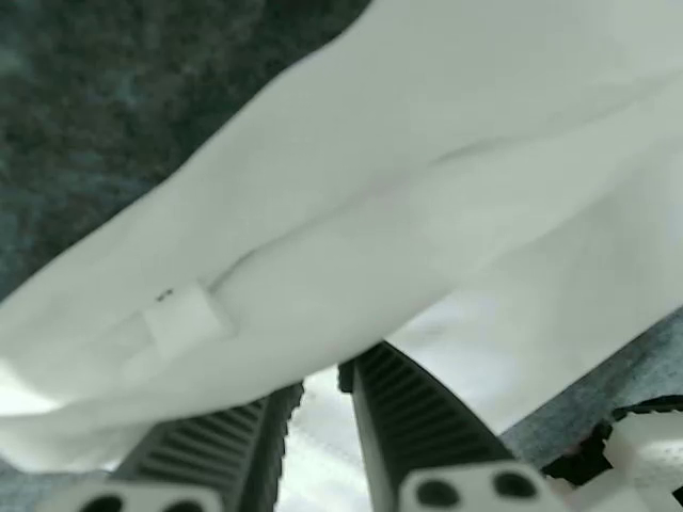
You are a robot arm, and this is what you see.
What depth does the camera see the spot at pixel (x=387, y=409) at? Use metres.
about 0.120 m

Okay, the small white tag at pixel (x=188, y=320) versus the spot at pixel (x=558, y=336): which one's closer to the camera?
the small white tag at pixel (x=188, y=320)

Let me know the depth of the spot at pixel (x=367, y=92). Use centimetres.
about 11.6 cm

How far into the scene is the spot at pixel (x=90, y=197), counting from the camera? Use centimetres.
about 9.1 cm

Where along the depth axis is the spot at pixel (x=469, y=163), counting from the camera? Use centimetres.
about 13.6 cm

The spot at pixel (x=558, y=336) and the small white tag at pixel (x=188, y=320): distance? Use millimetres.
about 133 mm

